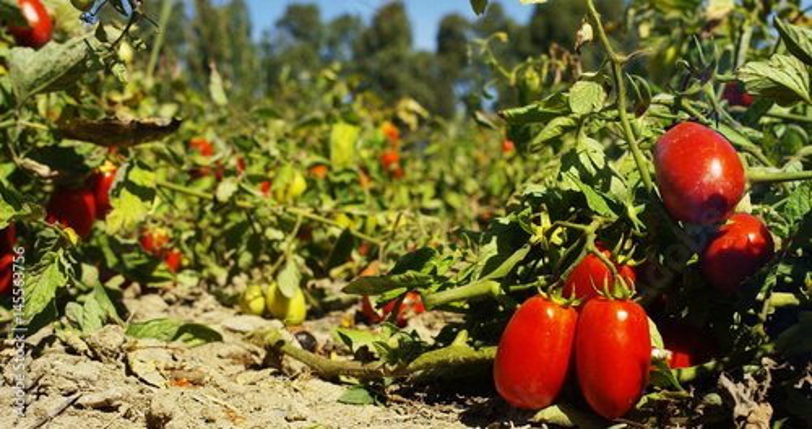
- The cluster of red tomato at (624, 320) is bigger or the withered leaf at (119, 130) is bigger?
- Out of the cluster of red tomato at (624, 320) and the withered leaf at (119, 130), the one that is bigger in person is the cluster of red tomato.
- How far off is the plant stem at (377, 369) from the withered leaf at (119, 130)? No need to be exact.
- From the withered leaf at (119, 130) to the plant stem at (377, 369) it is 0.27 m.
